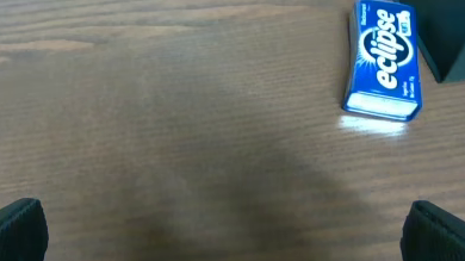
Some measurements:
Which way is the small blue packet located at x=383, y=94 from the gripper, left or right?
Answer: right
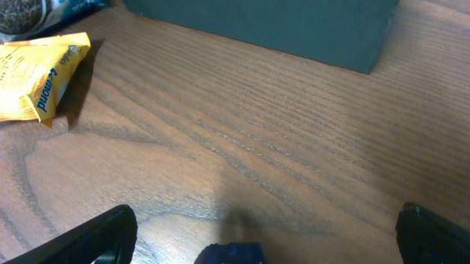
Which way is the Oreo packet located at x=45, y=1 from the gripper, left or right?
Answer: left
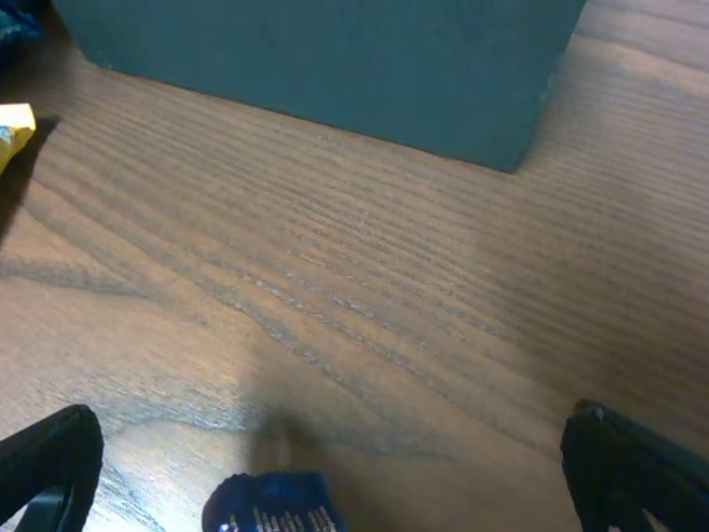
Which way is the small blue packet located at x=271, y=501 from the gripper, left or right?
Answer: left
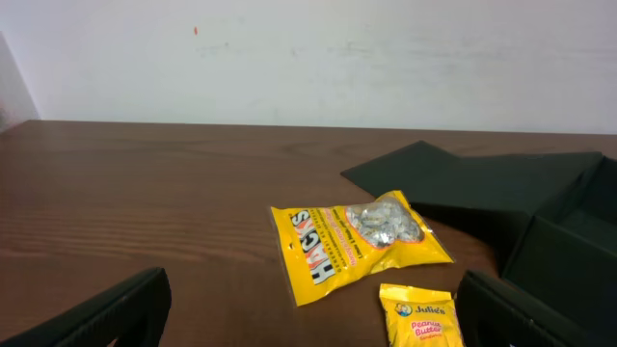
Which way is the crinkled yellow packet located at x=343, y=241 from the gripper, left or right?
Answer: right
